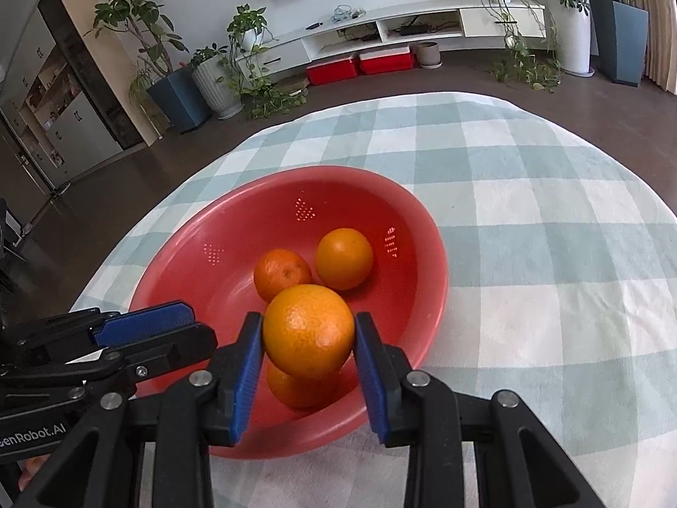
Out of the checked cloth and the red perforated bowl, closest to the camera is the checked cloth.
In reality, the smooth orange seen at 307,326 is 3.3 centimetres wide.
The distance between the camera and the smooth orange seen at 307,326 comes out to 10.4 centimetres.
